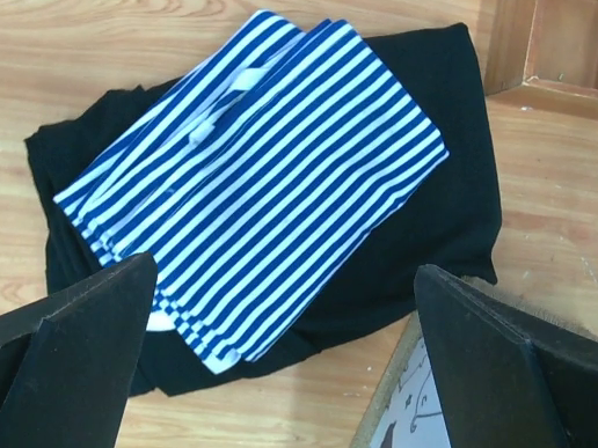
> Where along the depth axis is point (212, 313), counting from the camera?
26.7 cm
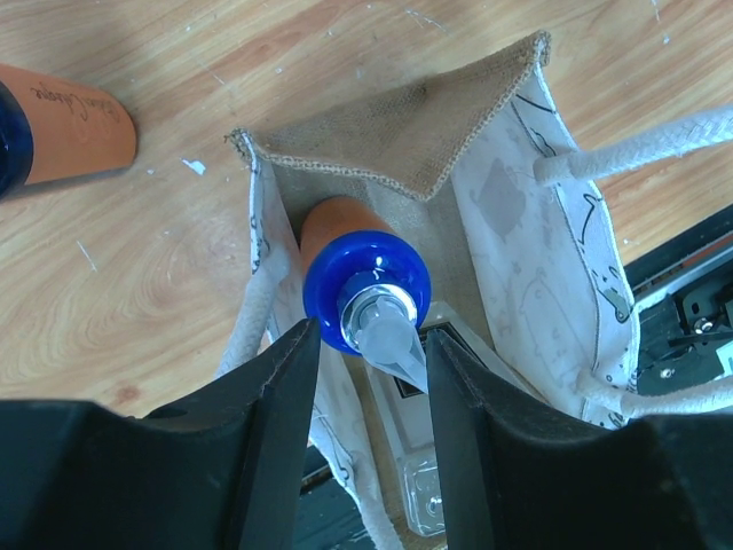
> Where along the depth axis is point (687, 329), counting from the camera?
38.6 cm
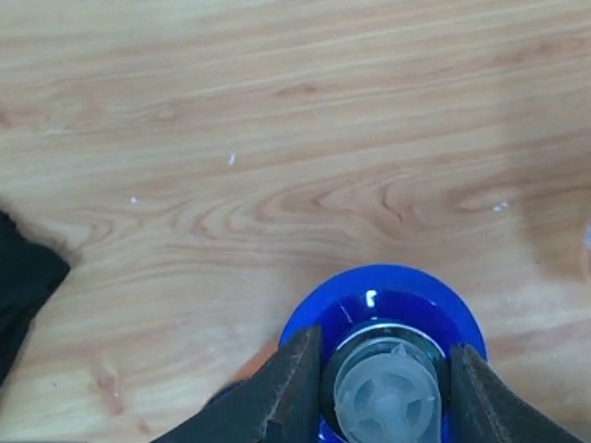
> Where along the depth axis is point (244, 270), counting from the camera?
39.0 cm
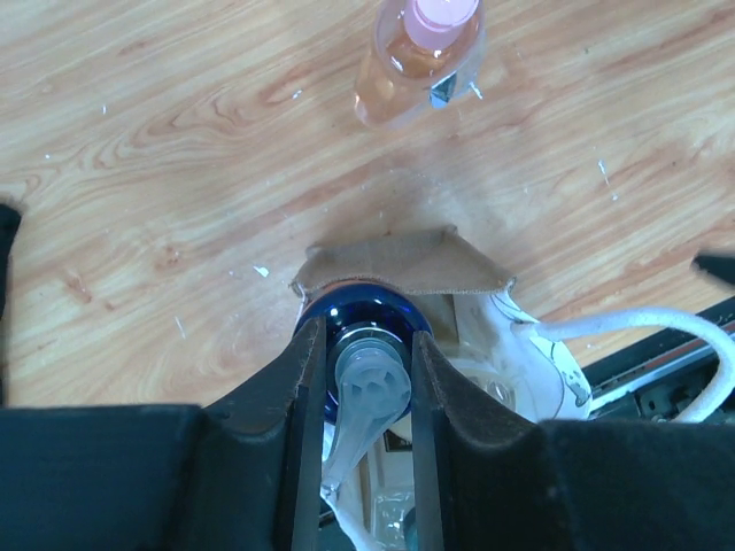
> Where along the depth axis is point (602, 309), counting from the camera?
44.3 cm
